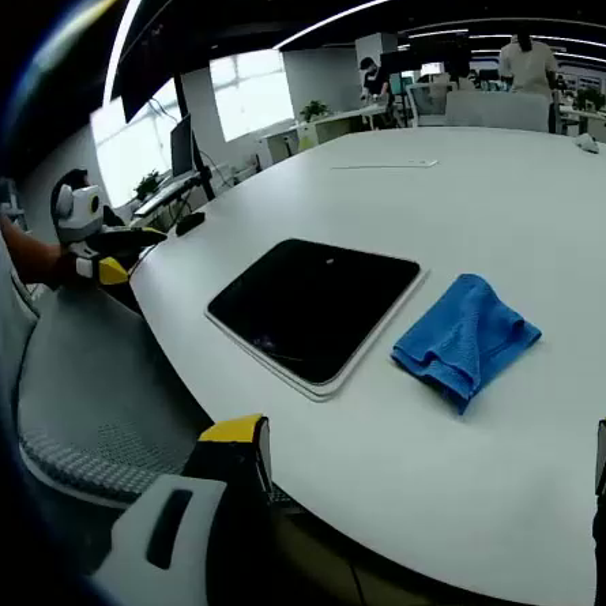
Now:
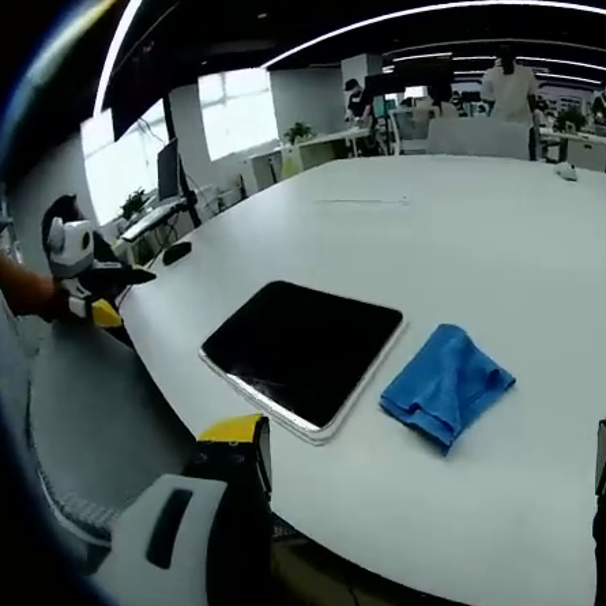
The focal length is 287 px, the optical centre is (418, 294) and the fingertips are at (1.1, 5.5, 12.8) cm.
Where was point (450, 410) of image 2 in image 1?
[469, 359]
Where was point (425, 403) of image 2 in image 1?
[442, 352]
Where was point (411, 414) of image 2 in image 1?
[426, 366]
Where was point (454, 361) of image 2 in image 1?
[474, 308]
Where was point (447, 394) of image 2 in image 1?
[467, 341]
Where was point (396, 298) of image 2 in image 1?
[414, 251]
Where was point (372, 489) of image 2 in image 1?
[378, 451]
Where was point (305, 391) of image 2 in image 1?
[311, 345]
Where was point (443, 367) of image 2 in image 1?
[463, 313]
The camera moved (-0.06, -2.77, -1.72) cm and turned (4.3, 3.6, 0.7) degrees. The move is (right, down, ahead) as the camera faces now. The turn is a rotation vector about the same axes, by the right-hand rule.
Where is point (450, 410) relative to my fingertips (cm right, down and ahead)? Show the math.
In image 1: (469, 359)
Lens distortion: too large to triangulate
Estimated depth ≈ 19.0 cm
Right of the camera ≈ 2.2 cm
Down from the camera ≈ 8.2 cm
From the fingertips = (right, down, depth) - fingertips = (2.2, 8.2, 19.0) - (1.1, 5.5, 12.8) = (1.1, 2.7, 6.2) cm
Between the fingers? no
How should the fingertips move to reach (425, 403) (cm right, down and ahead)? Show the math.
In image 1: (442, 352)
Lens distortion: too large to triangulate
Estimated depth ≈ 19.7 cm
Right of the camera ≈ 0.5 cm
Down from the camera ≈ 7.9 cm
From the fingertips = (right, down, depth) - fingertips = (0.5, 7.9, 19.7) - (1.1, 5.5, 12.8) = (-0.6, 2.4, 6.9) cm
Between the fingers? no
